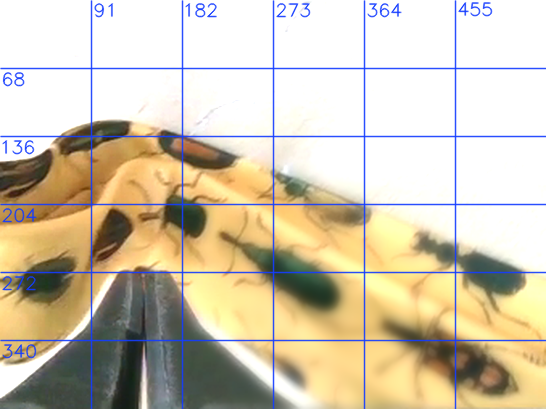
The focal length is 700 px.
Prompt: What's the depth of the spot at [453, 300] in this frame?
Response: 14.8 centimeters.

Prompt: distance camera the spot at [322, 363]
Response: 15.8 centimeters.

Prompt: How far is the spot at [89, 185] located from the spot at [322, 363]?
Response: 6.5 centimeters.

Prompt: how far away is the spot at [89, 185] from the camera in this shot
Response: 15.3 centimeters.

